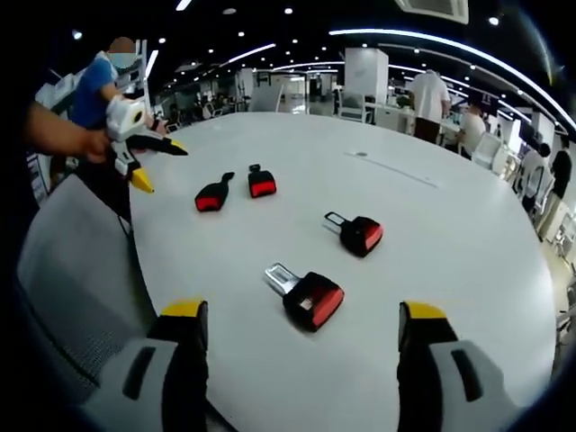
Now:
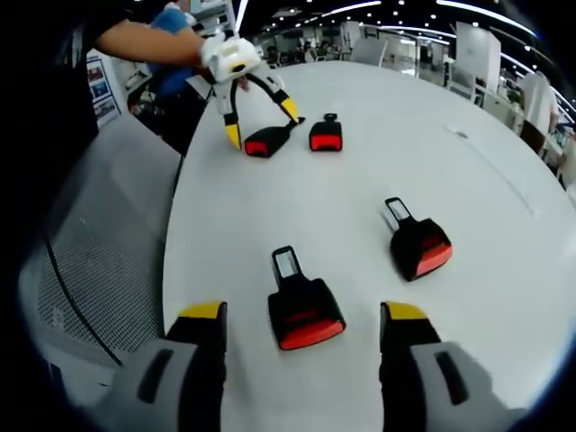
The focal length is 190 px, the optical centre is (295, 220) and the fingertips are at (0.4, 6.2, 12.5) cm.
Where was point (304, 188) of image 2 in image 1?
[260, 225]
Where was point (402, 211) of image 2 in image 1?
[339, 218]
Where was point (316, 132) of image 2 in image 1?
[253, 182]
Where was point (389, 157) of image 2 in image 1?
[313, 188]
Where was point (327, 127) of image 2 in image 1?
[259, 176]
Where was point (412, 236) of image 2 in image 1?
[353, 228]
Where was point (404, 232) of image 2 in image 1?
[346, 229]
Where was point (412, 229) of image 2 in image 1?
[351, 226]
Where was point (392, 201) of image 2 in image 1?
[329, 214]
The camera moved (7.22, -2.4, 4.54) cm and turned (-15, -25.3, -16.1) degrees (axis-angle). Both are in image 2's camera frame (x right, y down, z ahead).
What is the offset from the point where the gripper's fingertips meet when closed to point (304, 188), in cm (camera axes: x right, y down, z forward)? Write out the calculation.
Match in image 1: (260, 225)
Lens distortion: small
Without the rotation = (260, 225) rotated by (15, 25.3, 16.1) degrees = (352, 176)
Disparity in x = 352 − 304 = 48 px
Pixels from centre = 352 − 295 = 57 px
Depth = (focal length × move right − pixels from centre × move ahead) / disparity = (190 × 7.22 − 57 × 4.54) / 48 = (1371.8 − 258.78) / 48 = 1113.02 / 48 = 23.2 cm
Right of the camera = (x − centre x) × depth / focal length = (304 − 295) × 23.2 / 190 = 1.1 cm
Down from the camera = (y − centre y) × depth / focal length = (188 − 220) × 23.2 / 190 = -3.9 cm
From the fingertips = (right, down, depth) − fingertips = (1.1, -3.9, 23.2) − (0.4, 6.2, 12.5) = (0.7, -10.1, 10.7) cm
Between the fingers? no
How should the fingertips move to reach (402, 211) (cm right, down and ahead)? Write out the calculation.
Match in image 1: (339, 218)
Lens distortion: too large to triangulate
Depth by eye ≈ 17.7 cm
Right of the camera ≈ 11.2 cm
Down from the camera ≈ -1.0 cm
From the fingertips = (right, down, depth) − fingertips = (11.2, -1.0, 17.7) − (0.4, 6.2, 12.5) = (10.8, -7.2, 5.2) cm
Between the fingers? no
